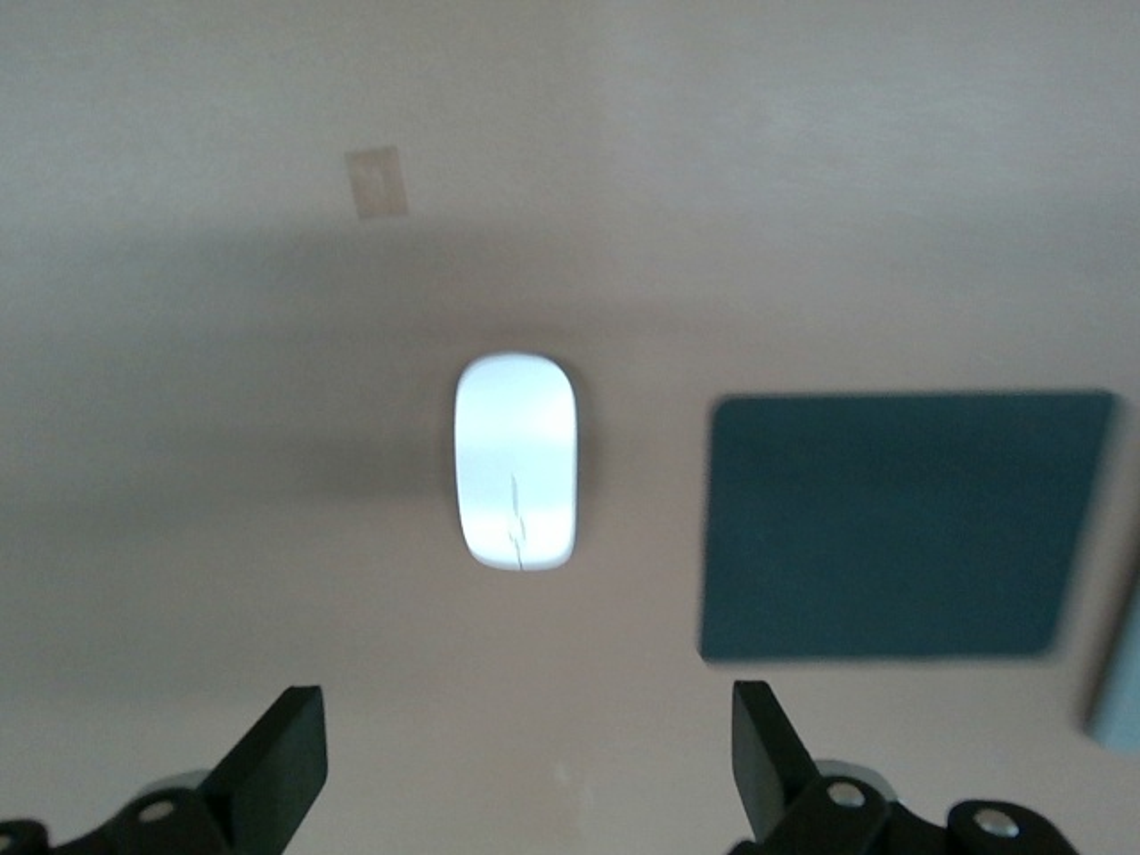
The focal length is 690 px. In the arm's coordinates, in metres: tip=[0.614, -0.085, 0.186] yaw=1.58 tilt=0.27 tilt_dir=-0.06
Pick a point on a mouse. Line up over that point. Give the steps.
Mouse: pixel (519, 462)
Going straight down, the gripper lands at: (560, 428)
Gap right in the image ≈ -0.021 m
Gap up in the image ≈ -0.017 m
Image right, in the arm's axes = (cos(yaw), sin(yaw)) = (cos(1.58), sin(1.58)) = (-0.009, 1.000)
Image up, in the arm's axes = (-sin(yaw), cos(yaw)) = (-1.000, -0.009)
Move = gap right × image right + gap up × image up = -0.021 × (-0.009, 1.000) + (-0.017) × (-1.000, -0.009) = (0.017, -0.021) m
New position = tip + move = (0.614, -0.085) + (0.017, -0.021) = (0.631, -0.106) m
Length of the move = √(0.017² + (-0.021)²) = 0.027 m
Lined up before the move (within 0.02 m)? 0.027 ≥ 0.02, so no
